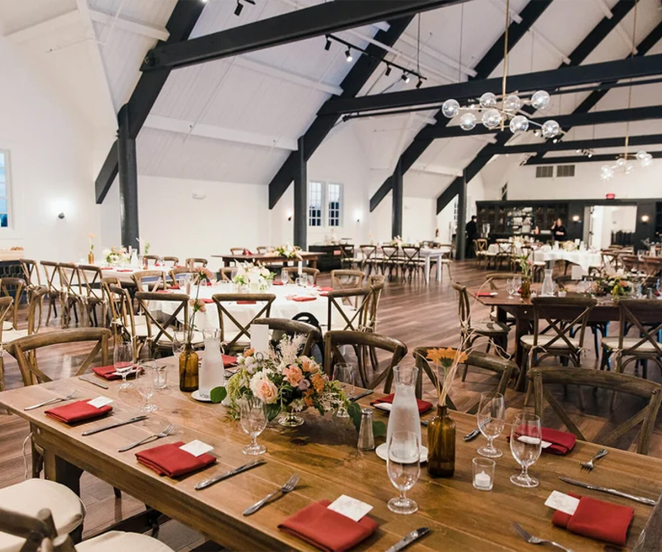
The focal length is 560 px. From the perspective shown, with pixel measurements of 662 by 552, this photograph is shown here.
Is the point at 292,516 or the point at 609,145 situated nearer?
the point at 292,516

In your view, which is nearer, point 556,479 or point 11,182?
point 556,479

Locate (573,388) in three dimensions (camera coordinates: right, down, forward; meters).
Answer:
(2.18, 1.01, 5.03)

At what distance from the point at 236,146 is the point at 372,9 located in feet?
23.6

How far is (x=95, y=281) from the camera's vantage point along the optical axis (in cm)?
814

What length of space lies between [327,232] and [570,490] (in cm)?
1531

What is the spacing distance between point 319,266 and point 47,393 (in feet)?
43.3

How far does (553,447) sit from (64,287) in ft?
24.2

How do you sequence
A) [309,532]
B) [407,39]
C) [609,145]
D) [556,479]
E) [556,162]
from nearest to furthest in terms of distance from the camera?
[309,532] → [556,479] → [407,39] → [609,145] → [556,162]

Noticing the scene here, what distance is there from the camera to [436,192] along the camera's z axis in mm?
21109

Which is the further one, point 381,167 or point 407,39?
point 381,167

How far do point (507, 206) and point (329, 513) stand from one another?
22.3 m

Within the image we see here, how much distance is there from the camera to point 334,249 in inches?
626

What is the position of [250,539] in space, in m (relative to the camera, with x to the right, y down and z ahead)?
(-0.20, 0.67, 1.42)

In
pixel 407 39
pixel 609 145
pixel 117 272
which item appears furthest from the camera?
pixel 609 145

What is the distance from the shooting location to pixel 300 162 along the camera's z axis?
14195 millimetres

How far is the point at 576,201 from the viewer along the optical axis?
817 inches

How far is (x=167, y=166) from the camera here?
1244 centimetres

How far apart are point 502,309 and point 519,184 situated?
58.7 ft

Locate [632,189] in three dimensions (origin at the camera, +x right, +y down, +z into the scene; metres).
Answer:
(10.49, -3.00, 19.47)

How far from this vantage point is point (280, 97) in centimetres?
1244

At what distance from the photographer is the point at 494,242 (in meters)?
22.3

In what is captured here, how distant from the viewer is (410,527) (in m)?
1.38
